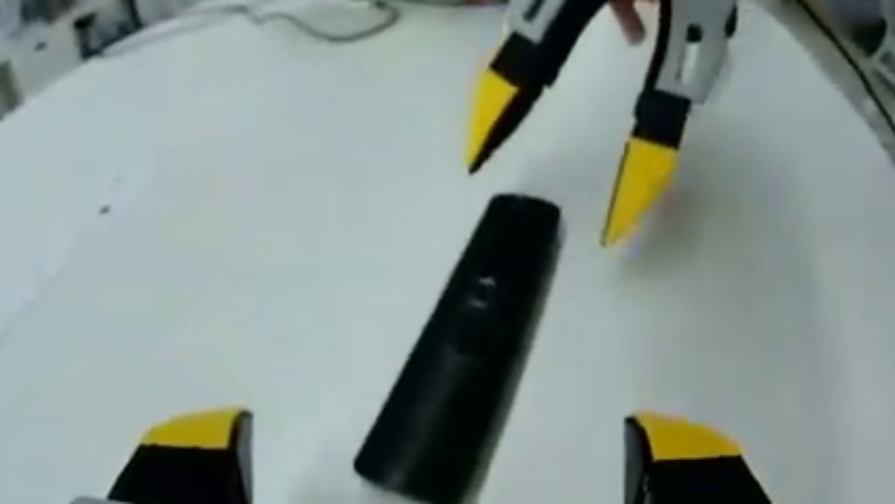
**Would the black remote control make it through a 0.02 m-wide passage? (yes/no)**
No.

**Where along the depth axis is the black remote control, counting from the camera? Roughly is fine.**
0.14 m.

